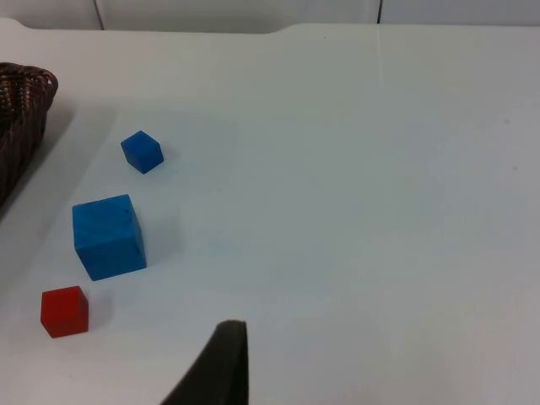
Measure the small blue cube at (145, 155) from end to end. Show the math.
True size ≈ 4.0 cm
Opposite edges: (132, 135), (154, 168)
Apparent size = √((154 − 132)² + (168 − 135)²) = 40 px
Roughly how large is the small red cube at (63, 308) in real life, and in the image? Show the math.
True size ≈ 3.9 cm
Opposite edges: (60, 288), (68, 335)
Apparent size = √((68 − 60)² + (335 − 288)²) = 48 px
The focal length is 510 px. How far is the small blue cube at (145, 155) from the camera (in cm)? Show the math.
Distance from the camera = focal length × true size / apparent size = 510 × 4.0 / 40 = 51.0 cm
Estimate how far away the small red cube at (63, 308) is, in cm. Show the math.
Distance from the camera = focal length × true size / apparent size = 510 × 3.9 / 48 = 41.4 cm
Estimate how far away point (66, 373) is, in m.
0.406
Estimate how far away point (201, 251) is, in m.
0.479
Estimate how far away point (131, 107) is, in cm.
62.0
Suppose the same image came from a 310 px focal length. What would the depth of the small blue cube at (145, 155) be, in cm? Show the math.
Distance from the camera = focal length × true size / apparent size = 310 × 4.0 / 40 = 31.0 cm
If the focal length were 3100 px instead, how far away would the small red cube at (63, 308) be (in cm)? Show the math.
Distance from the camera = focal length × true size / apparent size = 3100 × 3.9 / 48 = 251.9 cm
